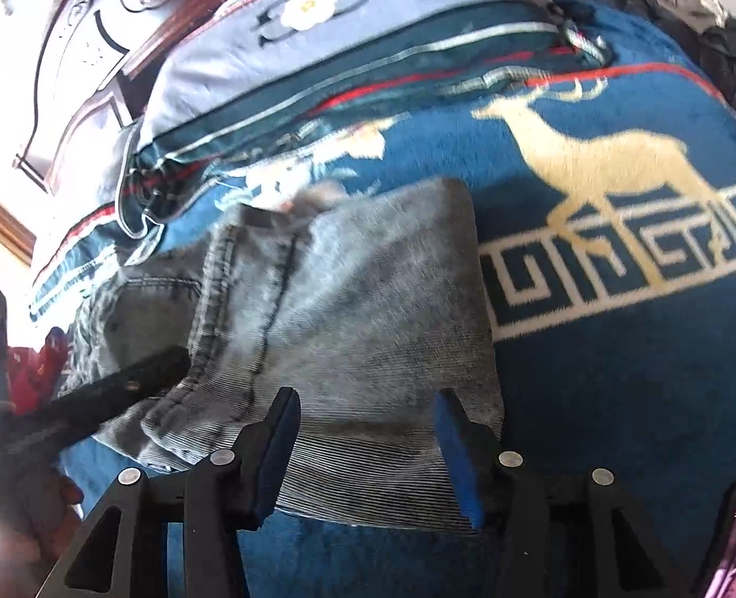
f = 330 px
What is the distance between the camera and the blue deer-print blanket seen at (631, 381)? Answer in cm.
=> 11.5 centimeters
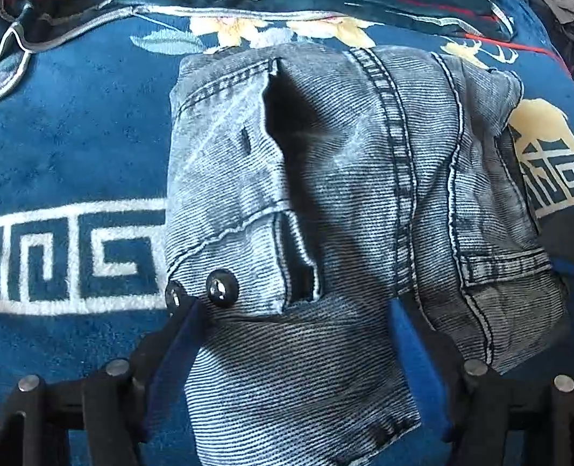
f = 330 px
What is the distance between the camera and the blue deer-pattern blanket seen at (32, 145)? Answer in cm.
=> 17.5 centimeters
